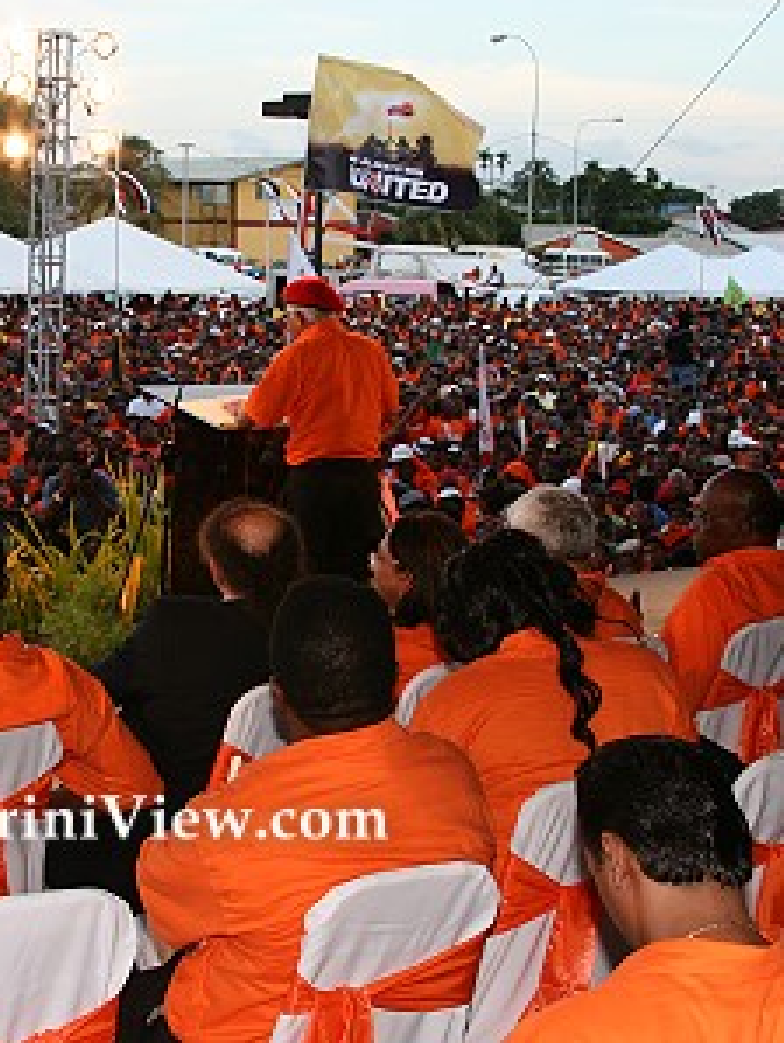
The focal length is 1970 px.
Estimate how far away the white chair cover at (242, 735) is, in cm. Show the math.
Endpoints: (268, 683), (208, 786)
Actual size: about 25.0 cm
Size in the image = sqrt((268 - 208)^2 + (786 - 683)^2) = 119 px
Distance from the camera = focal length * actual size / size in the image = 1970 * 25.0 / 119 = 413.9 cm
